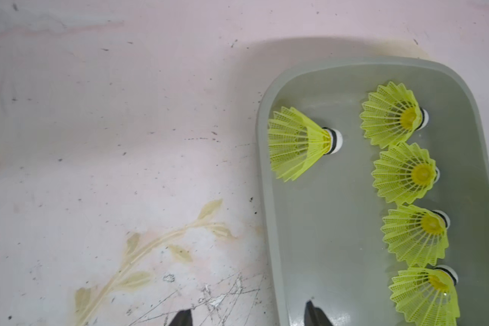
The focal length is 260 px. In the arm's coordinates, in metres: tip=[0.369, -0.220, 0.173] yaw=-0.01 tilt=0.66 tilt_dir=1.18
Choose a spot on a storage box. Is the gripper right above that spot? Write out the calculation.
Storage box: at (274, 242)
Spot straight below the gripper: (204, 259)
Offset right in the picture ≈ 0.048 m
Offset up in the picture ≈ 0.018 m
Picture right, in the arm's axes = (cos(yaw), sin(yaw)) = (cos(-0.01), sin(-0.01)) = (1.000, -0.010)
Picture up, in the arm's axes = (-sin(yaw), cos(yaw)) = (0.010, 1.000)
Move = offset right × picture right + offset up × picture up = 0.048 × (1.000, -0.010) + 0.018 × (0.010, 1.000) = (0.048, 0.018) m
Goal = tip + move = (0.369, -0.220) + (0.048, 0.018) = (0.417, -0.202) m
Length of the move = √(0.048² + 0.018²) = 0.051 m
Lined up (within 0.02 m)? 0.051 ≥ 0.02, so no
